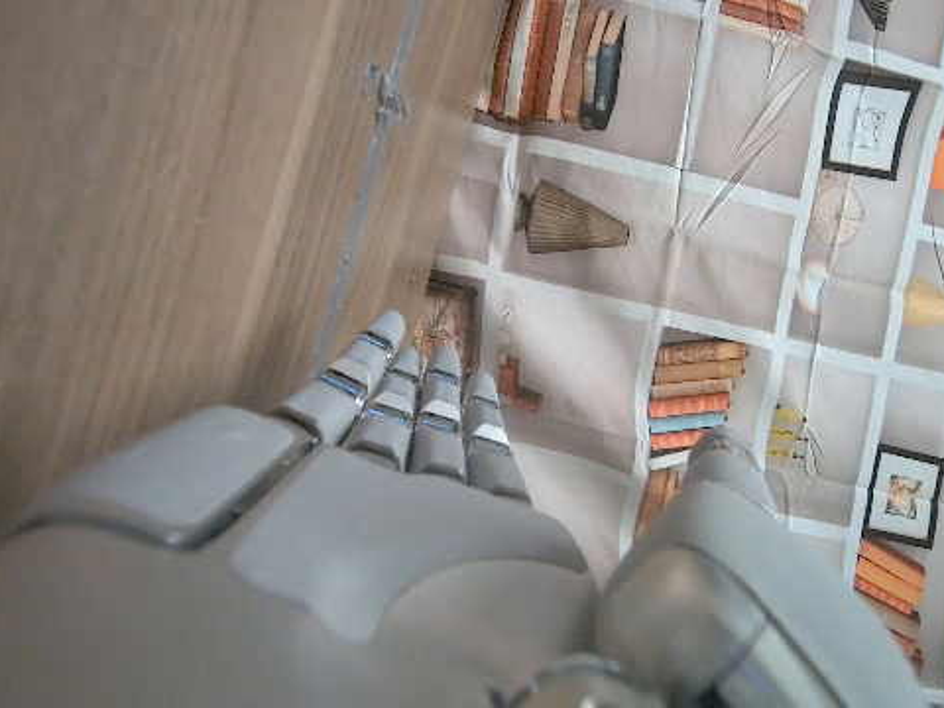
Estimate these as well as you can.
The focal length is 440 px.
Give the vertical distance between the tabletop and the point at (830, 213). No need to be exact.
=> 432 mm
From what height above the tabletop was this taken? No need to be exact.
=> 93 mm
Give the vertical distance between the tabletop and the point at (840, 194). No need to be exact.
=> 437 mm
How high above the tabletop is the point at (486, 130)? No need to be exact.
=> 17 mm
